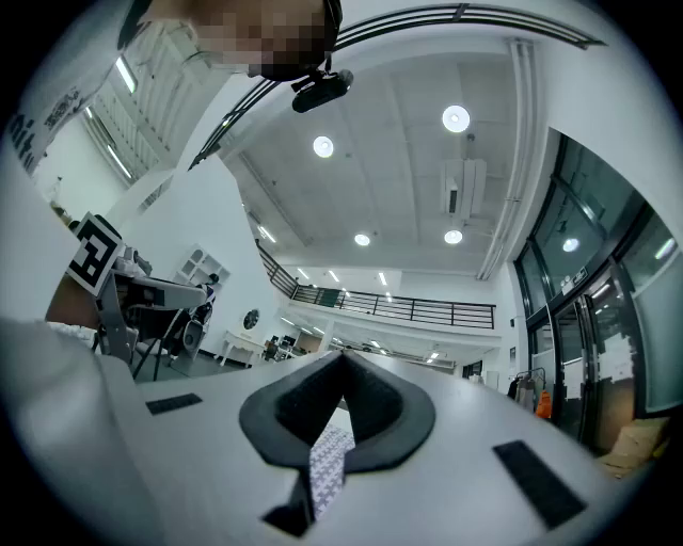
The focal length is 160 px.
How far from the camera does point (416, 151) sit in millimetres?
3273

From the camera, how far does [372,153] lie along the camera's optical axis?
3.662 m

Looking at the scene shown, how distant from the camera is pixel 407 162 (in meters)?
3.600

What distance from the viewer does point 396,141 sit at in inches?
126.27

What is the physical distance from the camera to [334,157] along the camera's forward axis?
4.026 metres

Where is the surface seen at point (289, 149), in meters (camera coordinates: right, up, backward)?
(-1.572, 3.861, -4.059)

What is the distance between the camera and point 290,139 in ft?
12.293

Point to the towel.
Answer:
(329, 464)

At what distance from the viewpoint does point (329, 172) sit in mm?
4495

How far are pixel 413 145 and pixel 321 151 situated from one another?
7.979 ft

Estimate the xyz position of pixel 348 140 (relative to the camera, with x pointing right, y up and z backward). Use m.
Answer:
(0.184, 3.585, -3.507)

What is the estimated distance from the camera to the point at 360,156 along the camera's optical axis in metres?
3.828

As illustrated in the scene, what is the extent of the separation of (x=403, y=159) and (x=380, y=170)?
722 millimetres
